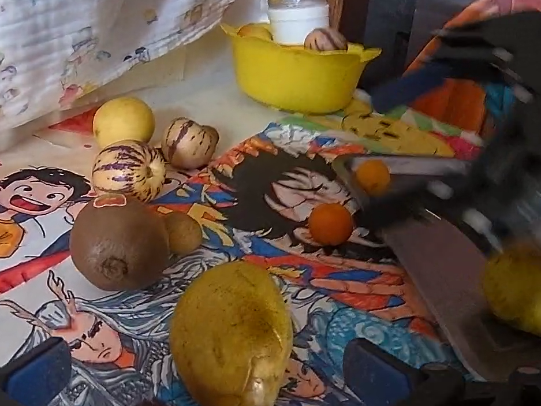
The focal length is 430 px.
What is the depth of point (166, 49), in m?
0.465
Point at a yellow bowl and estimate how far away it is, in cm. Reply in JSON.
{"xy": [288, 77], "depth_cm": 50.5}
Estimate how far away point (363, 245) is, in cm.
31.0
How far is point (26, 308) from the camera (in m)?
0.218
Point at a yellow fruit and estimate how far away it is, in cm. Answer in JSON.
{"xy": [230, 322], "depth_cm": 16.5}
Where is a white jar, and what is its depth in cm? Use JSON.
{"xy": [294, 17], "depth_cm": 48.6}
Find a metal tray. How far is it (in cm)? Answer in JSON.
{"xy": [439, 257], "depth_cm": 30.2}
